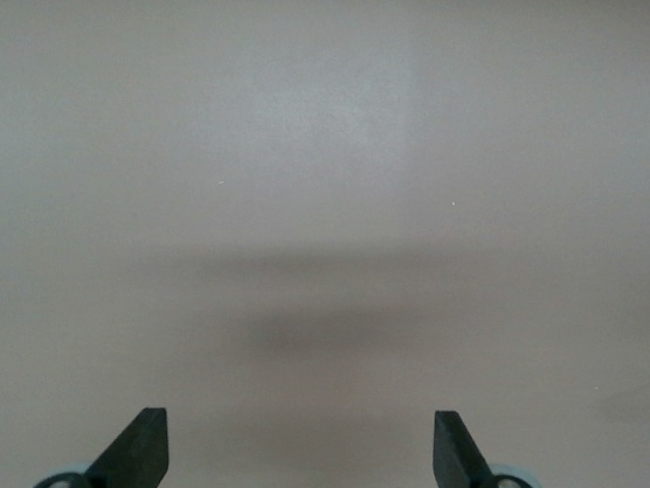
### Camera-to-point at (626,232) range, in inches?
21.2 inches

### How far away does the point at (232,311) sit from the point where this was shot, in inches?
21.9 inches

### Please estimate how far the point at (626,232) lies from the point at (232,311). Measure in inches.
19.2 inches

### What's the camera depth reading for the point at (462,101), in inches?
20.1 inches

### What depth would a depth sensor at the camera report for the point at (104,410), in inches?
22.8 inches

